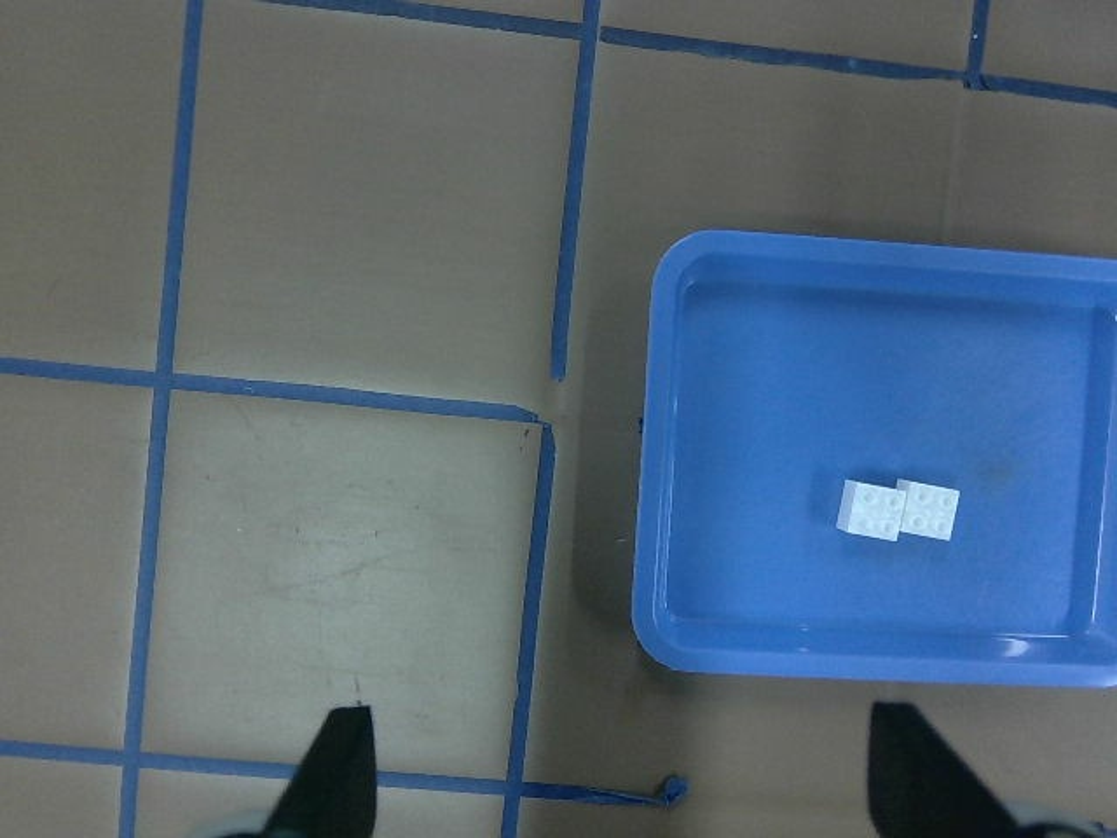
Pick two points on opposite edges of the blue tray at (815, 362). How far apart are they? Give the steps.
Actual size ≈ 26.5 cm
Edge pixels: (873, 677), (893, 245)
Size in the image = sqrt((893 - 873)^2 + (677 - 245)^2) = 432 px
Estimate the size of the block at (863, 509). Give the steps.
Actual size ≈ 3.6 cm
Edge pixels: (842, 505), (902, 517)
Size in the image = sqrt((902 - 842)^2 + (517 - 505)^2) = 61 px
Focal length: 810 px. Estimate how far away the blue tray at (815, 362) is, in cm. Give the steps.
Distance from the camera = focal length * actual size / size in the image = 810 * 26.5 / 432 = 49.7 cm
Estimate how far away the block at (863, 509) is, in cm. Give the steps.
Distance from the camera = focal length * actual size / size in the image = 810 * 3.6 / 61 = 47.8 cm
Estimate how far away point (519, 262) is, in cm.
50.7
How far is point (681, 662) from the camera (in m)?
0.49
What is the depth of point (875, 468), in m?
0.52
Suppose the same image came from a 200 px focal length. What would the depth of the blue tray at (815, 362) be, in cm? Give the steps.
Distance from the camera = focal length * actual size / size in the image = 200 * 26.5 / 432 = 12.3 cm
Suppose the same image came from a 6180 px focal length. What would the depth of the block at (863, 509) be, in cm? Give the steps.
Distance from the camera = focal length * actual size / size in the image = 6180 * 3.6 / 61 = 364.7 cm
